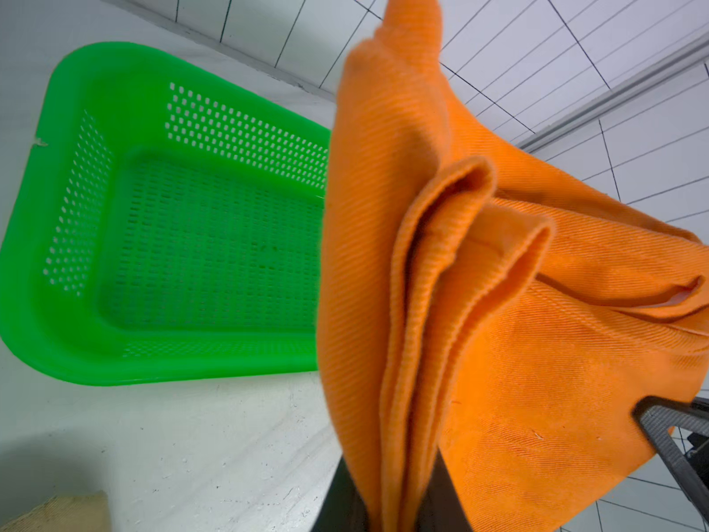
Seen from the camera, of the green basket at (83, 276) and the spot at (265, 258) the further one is the spot at (265, 258).
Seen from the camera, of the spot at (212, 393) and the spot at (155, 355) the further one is the spot at (212, 393).
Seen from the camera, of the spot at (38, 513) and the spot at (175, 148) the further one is the spot at (175, 148).
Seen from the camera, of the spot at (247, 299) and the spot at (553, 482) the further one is the spot at (247, 299).
